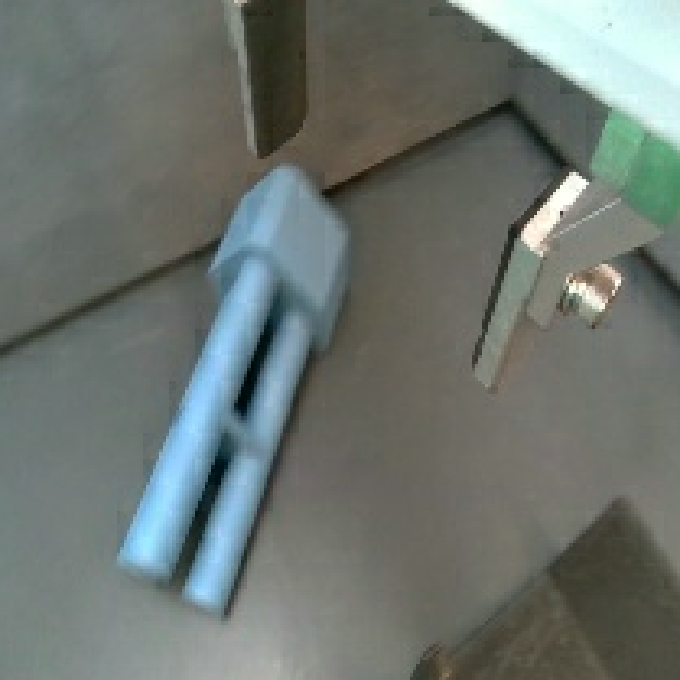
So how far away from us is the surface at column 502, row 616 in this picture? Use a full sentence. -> From the lens, the surface at column 502, row 616 is about 0.214 metres away.
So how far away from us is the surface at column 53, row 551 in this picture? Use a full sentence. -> From the lens, the surface at column 53, row 551 is about 0.233 metres away.
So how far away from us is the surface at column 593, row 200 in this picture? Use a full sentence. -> From the lens, the surface at column 593, row 200 is about 0.098 metres away.
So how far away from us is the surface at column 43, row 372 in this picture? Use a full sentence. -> From the lens, the surface at column 43, row 372 is about 0.274 metres away.
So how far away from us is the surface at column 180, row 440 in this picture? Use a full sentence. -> From the lens, the surface at column 180, row 440 is about 0.205 metres away.
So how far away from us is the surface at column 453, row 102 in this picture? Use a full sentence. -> From the lens, the surface at column 453, row 102 is about 0.345 metres away.
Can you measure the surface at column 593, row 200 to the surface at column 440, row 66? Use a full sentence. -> In the real scene, the surface at column 593, row 200 and the surface at column 440, row 66 are separated by 0.268 metres, point to point.
